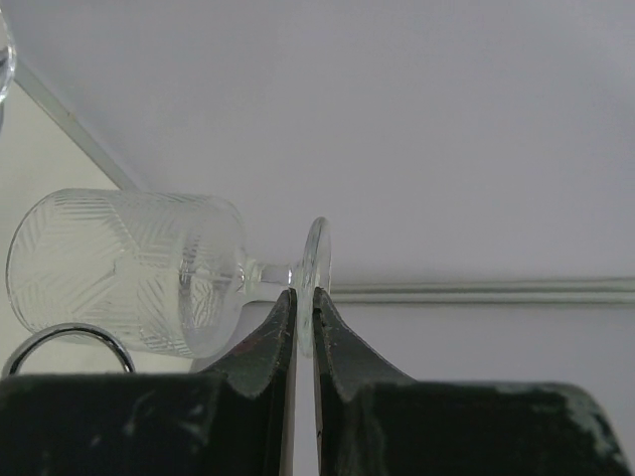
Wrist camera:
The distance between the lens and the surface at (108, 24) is 0.393 m.
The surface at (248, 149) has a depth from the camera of 0.496 m.
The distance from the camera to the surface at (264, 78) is 0.413 m.
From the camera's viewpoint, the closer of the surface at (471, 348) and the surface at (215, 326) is the surface at (215, 326).
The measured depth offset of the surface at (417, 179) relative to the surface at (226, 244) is 0.335 m.
